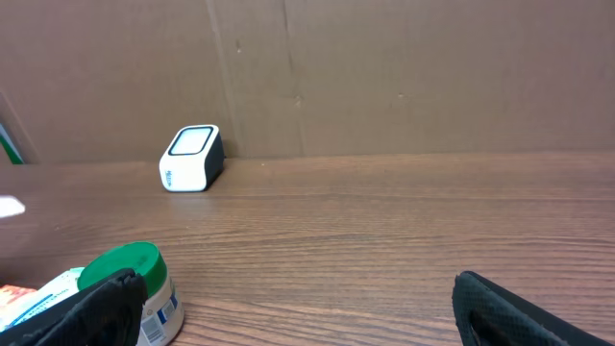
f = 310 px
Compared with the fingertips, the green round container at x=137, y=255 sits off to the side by 0.150 m to the left.
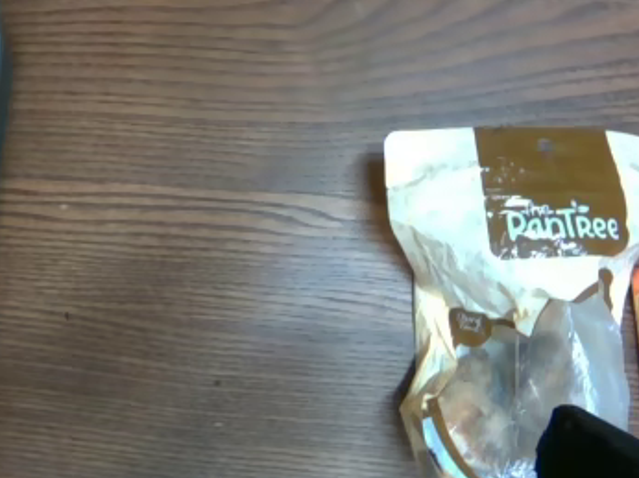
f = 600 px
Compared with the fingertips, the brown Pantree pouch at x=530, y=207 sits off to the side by 0.128 m to the right.
